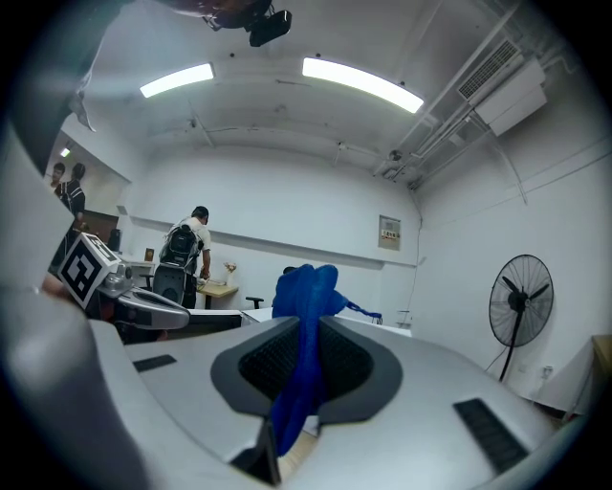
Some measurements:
Tell me the distance between the camera and the surface at (211, 167).
[A] 4.19 meters
[B] 17.71 meters
[C] 2.04 meters
[D] 8.61 meters
[C]
Tell me the distance between the camera and the surface at (271, 231).
[A] 2.02 meters
[B] 3.57 meters
[A]
Tell me the distance between the camera and the surface at (242, 154).
[A] 2.13 meters
[B] 1.00 meters
[C] 0.47 meters
[A]
Tell me the distance between the camera and the surface at (260, 297).
[A] 1.97 meters
[B] 1.26 meters
[C] 0.81 meters
[A]
Tell me the distance between the camera and the surface at (339, 226).
[A] 4.31 meters
[B] 2.15 meters
[B]
Tell me the distance between the camera and the surface at (413, 331).
[A] 3.81 meters
[B] 1.86 meters
[B]
How far is the surface at (295, 216) from me, looking through this camera?
[A] 0.60 meters
[B] 1.12 meters
[C] 2.08 meters
[D] 0.32 meters
[C]
Distance of the surface at (271, 231) relative to the surface at (242, 154)?
[A] 1.06 meters
[B] 2.13 meters
[C] 1.50 meters
[D] 0.74 meters
[C]
